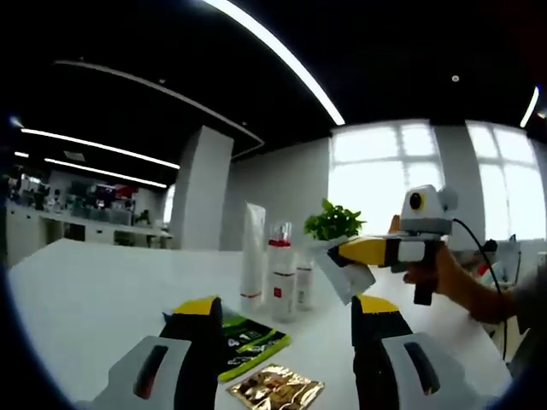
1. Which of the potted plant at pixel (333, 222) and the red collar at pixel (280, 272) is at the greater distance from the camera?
My answer is the potted plant.
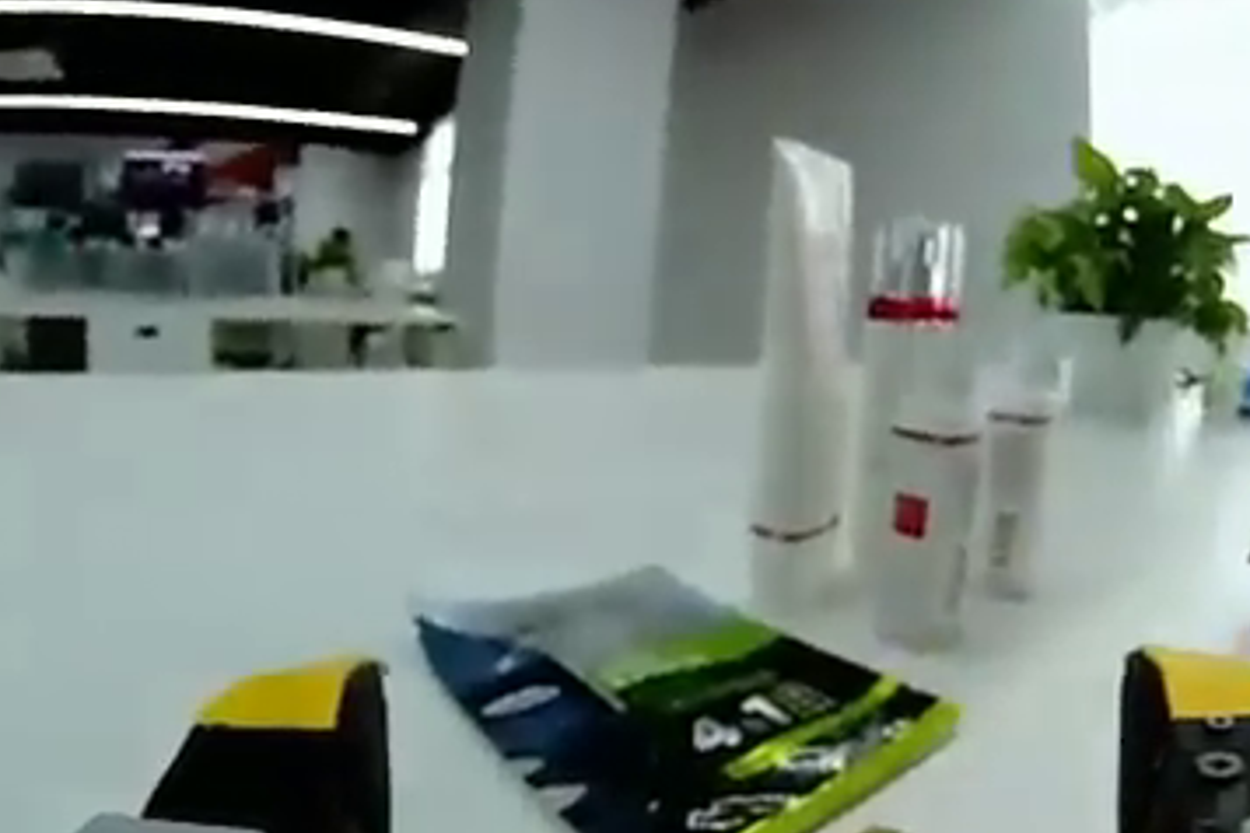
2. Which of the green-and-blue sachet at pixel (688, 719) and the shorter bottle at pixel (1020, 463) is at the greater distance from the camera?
My answer is the shorter bottle.
